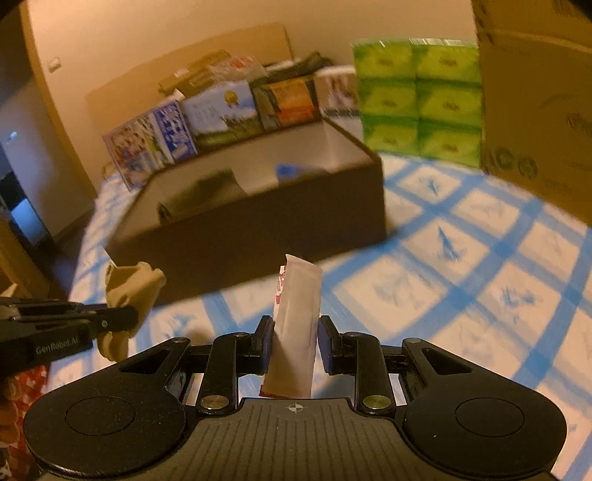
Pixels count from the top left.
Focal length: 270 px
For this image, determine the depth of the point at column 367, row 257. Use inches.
13 in

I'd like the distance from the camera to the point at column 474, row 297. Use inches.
10 in

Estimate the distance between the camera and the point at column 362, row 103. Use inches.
20 in

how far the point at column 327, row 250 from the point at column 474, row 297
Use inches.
7 in

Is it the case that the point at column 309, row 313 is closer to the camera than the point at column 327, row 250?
yes

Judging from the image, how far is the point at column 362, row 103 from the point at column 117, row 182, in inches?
40 in

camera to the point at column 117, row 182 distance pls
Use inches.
39 in

